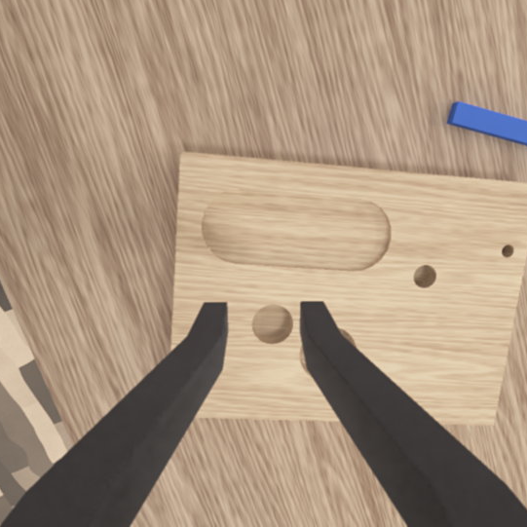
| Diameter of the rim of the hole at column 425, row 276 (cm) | 1.2 cm |
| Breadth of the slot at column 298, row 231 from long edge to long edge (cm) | 3.7 cm |
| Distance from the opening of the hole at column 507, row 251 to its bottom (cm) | 0.8 cm |
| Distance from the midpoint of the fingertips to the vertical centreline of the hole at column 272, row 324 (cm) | 2.8 cm |
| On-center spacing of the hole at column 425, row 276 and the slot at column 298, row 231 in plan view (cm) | 7.1 cm |
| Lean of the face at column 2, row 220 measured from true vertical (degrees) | 90° |
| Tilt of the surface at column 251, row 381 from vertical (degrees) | 90° |
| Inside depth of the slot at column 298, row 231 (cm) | 0.4 cm |
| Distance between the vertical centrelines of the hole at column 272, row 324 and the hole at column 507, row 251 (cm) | 12.9 cm |
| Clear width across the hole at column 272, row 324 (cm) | 2.1 cm |
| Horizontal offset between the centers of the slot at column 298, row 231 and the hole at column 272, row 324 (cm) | 5.0 cm |
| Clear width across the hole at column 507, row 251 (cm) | 0.7 cm |
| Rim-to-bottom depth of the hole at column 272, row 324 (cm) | 1.0 cm |
